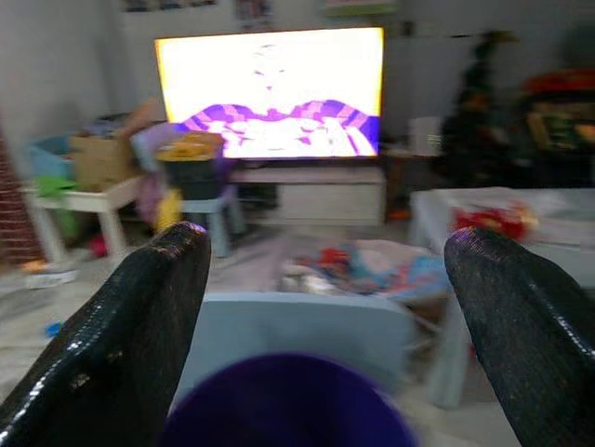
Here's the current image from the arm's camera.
### What's the length of the vector from the point at (130,304) to the point at (578,419)? [inches] Tell me briefly.
Around 2.9 inches, point to point.

### how far apart the point at (147,320) and the point at (389,276)
[inches] Tell me briefly.
Somewhere around 50.5 inches.

### I'd like the distance from the camera to the point at (578,419). [inches] Tell me briefly.
Somewhere near 2.4 inches.

### Report the depth value at the point at (130,304). [inches] Tell me briefly.
2.4 inches, roughly.

